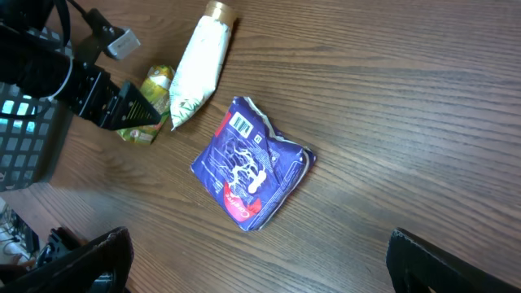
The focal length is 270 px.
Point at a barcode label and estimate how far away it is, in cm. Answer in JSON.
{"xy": [239, 123], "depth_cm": 33.2}
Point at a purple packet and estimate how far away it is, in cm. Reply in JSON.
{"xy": [252, 165], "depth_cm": 31.7}
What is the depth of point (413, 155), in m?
0.298
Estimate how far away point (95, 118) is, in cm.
33.4
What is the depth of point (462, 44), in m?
0.288
